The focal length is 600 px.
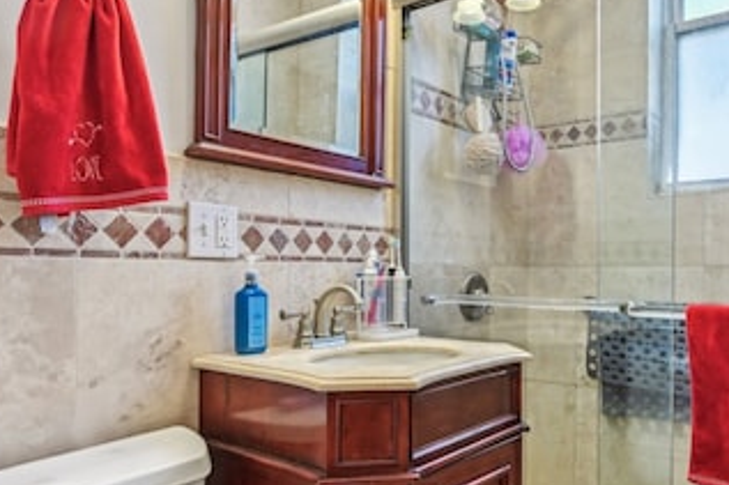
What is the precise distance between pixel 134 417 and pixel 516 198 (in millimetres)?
1489

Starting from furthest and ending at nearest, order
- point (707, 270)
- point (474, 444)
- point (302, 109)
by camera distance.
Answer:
point (707, 270)
point (302, 109)
point (474, 444)

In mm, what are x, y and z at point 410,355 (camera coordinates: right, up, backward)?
(126, -284, -1504)

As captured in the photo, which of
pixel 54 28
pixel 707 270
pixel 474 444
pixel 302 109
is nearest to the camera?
pixel 54 28

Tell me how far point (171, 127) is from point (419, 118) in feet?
2.87

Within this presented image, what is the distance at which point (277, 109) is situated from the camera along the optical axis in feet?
4.92

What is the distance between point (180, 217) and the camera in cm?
131

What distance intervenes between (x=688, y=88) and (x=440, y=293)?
3.81 feet

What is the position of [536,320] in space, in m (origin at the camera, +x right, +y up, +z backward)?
(0.61, -0.27, -2.00)

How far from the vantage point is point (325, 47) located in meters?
1.63

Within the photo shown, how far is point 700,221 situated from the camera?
1.90m

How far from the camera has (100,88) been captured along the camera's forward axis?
107 centimetres

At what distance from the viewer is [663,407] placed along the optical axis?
1642mm

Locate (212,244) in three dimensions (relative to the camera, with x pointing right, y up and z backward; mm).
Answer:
(-313, -6, -1351)

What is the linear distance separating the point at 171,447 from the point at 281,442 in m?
0.19

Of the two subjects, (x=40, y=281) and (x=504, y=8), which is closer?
(x=40, y=281)

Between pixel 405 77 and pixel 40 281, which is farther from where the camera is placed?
pixel 405 77

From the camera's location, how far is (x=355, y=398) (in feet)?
3.47

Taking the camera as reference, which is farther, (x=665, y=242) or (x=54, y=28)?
(x=665, y=242)

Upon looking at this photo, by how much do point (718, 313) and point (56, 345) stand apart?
4.34 ft

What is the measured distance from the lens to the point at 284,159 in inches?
58.2

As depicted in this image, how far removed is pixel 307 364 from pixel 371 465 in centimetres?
25

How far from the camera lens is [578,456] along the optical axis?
79.0 inches
